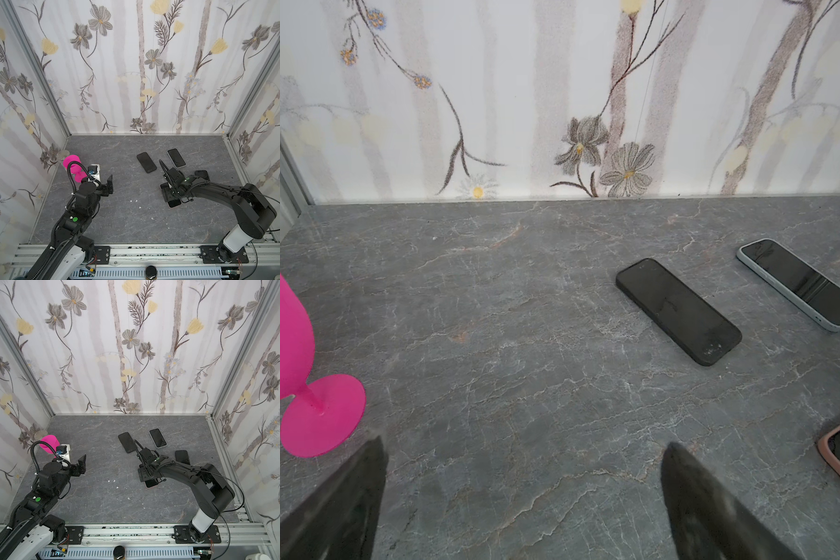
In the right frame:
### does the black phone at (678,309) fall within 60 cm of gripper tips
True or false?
true

